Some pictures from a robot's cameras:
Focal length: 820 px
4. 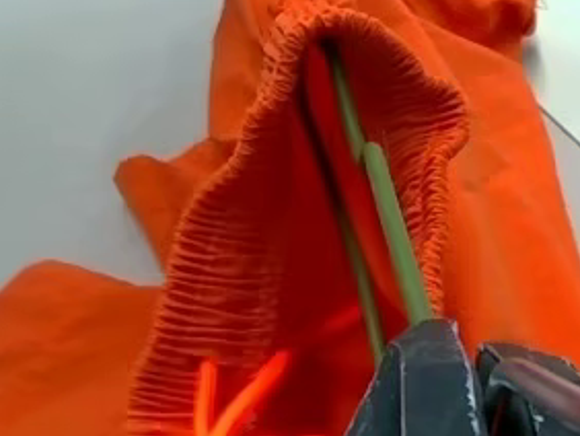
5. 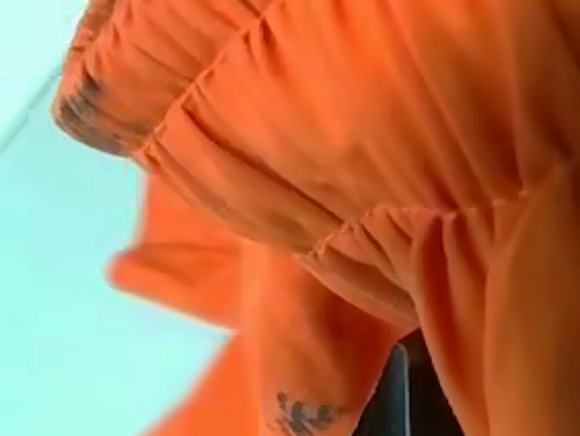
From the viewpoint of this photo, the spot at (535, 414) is 2 inches away.
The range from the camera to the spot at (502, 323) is 2 inches.
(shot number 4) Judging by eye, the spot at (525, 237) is 11 inches from the camera.
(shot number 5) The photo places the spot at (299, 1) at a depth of 3 inches.
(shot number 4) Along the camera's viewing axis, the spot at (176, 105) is 15 inches out.
